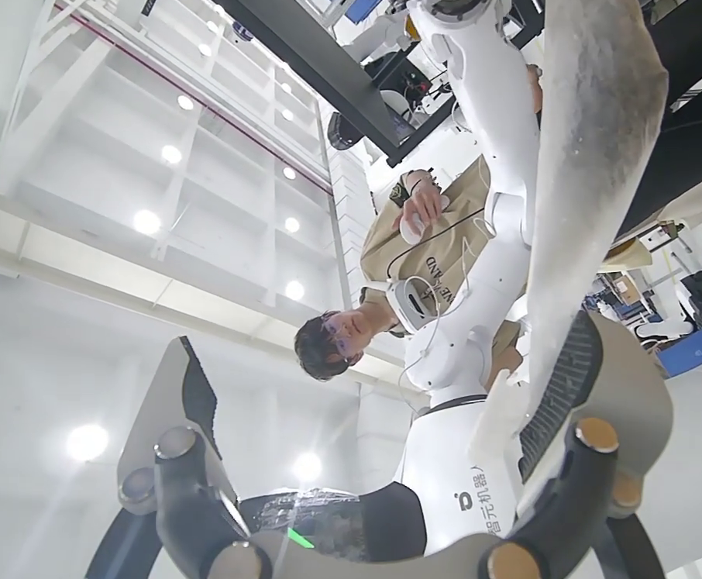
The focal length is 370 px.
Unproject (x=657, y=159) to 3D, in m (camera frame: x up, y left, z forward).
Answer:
(0.256, -0.602, 0.658)

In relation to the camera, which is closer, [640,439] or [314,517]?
[640,439]

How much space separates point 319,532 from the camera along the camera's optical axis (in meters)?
0.479

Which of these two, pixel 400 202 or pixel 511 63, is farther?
pixel 400 202

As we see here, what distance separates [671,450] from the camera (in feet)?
1.159

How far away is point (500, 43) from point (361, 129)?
0.354 metres

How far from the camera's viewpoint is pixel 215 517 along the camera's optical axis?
0.067m

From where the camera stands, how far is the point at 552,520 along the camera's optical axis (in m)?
0.060

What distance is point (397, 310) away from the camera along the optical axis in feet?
3.118

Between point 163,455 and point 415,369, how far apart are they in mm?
523

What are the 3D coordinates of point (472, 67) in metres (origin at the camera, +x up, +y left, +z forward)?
(0.244, -0.132, 0.400)

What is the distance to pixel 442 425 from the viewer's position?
18.52 inches

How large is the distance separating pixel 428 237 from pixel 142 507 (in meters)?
0.876

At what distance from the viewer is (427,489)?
1.459 ft

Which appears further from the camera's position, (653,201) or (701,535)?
(653,201)

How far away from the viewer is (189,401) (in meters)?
0.095

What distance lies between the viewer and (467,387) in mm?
541

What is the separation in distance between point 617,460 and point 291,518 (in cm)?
52.9

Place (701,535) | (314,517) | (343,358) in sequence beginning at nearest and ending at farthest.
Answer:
(701,535), (314,517), (343,358)

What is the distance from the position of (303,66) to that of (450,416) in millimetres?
602

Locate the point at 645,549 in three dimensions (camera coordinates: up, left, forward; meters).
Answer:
(-0.053, -0.059, 0.064)

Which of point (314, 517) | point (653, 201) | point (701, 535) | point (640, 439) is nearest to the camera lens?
point (640, 439)

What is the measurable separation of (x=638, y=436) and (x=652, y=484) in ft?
1.386
